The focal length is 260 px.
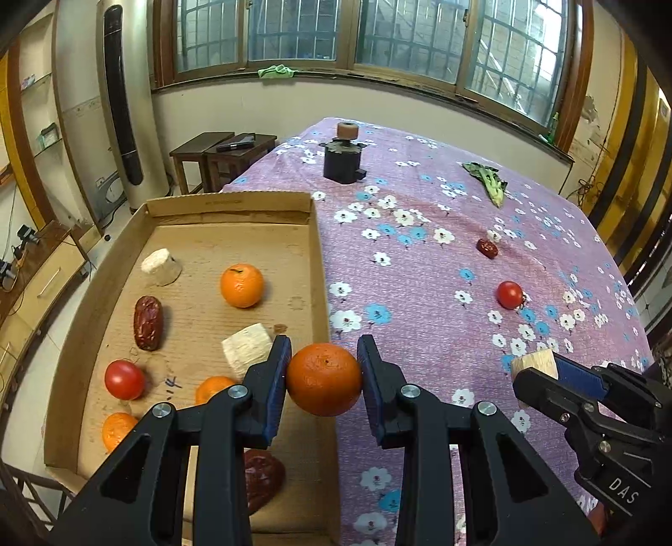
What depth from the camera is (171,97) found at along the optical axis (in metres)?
1.242

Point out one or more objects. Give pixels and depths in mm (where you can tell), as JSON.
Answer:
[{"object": "brown lid", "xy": [347, 131], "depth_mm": 340}, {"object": "tomato", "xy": [124, 379], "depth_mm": 126}, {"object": "red date", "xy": [148, 322], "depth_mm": 161}, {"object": "tower air conditioner", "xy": [126, 101]}, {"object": "leafy green vegetable", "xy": [487, 183], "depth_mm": 428}, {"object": "cardboard tray", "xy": [316, 262]}]

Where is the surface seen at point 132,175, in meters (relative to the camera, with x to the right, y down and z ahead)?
(-1.290, -0.681, 1.305)

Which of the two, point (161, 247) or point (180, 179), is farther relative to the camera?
point (180, 179)

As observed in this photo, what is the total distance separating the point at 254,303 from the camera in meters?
0.201

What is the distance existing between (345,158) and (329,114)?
108.0 centimetres

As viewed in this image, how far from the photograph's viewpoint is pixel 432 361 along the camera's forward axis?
0.194 m

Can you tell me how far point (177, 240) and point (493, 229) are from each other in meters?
0.440

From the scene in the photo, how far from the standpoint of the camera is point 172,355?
0.168 metres

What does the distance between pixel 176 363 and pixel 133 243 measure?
5.95 inches

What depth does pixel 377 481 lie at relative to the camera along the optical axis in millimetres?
130

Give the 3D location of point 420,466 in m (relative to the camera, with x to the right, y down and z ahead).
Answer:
(0.024, 0.047, 0.047)

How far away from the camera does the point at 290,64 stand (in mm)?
1114

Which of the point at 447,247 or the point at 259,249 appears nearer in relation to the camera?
the point at 259,249

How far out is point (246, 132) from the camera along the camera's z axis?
4.486 ft

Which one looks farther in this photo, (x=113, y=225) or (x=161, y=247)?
(x=113, y=225)

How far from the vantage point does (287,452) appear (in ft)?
0.444

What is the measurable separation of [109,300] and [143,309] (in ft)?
0.214
